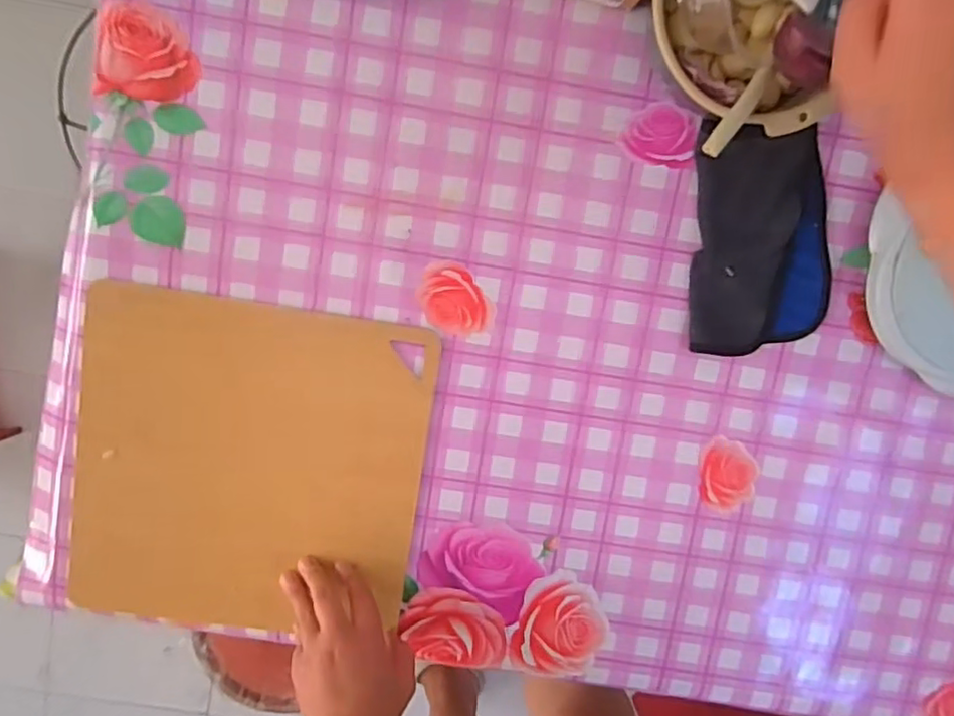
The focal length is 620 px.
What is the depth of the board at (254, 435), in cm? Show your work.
Edges: (75, 456), (426, 456)
True size: about 30.8 cm
Apparent size = 426 - 75 = 351 px
Distance from the camera = focal length * true size / apparent size = 620 * 30.8 / 351 = 54.4 cm
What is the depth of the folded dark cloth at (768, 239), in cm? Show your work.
Edges: (751, 123), (749, 354)
True size: about 19.3 cm
Apparent size = sqrt((751 - 749)^2 + (354 - 123)^2) = 231 px
Distance from the camera = focal length * true size / apparent size = 620 * 19.3 / 231 = 51.8 cm
